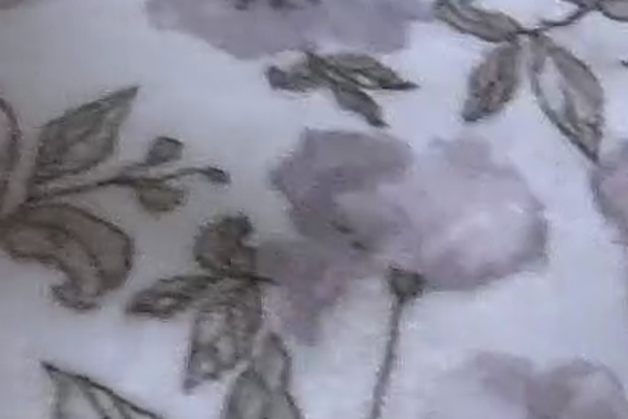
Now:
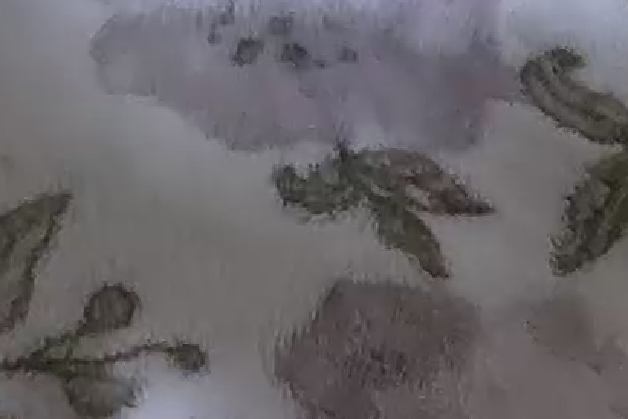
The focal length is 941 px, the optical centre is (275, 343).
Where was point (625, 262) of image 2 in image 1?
[517, 115]
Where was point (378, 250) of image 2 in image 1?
[337, 112]
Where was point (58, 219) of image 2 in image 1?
[130, 102]
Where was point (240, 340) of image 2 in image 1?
[248, 165]
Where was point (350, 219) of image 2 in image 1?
[318, 95]
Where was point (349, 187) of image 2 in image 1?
[315, 76]
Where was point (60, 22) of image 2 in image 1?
out of view
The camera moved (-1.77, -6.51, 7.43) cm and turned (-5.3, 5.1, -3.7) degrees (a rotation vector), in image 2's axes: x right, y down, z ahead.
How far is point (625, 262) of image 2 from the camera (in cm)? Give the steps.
Match in image 1: (517, 115)
Lens distortion: too large to triangulate
Depth by eye: about 16.8 cm
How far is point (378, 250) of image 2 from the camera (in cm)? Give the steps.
Match in image 1: (337, 112)
Lens distortion: small
Without the rotation = (337, 112) rotated by (5.3, -5.1, 3.7) degrees = (272, 20)
Disparity in y = 20 - 250 = -230 px
Pixels from centre = 20 - 343 = -323 px
Depth = (focal length * move down - pixels from centre * move ahead) / disparity = (941 * (-6.51) - (-323) * 7.43) / (-230) = (-6125.91 - (-2399.89)) / (-230) = -3726.02 / (-230) = 16.2 cm
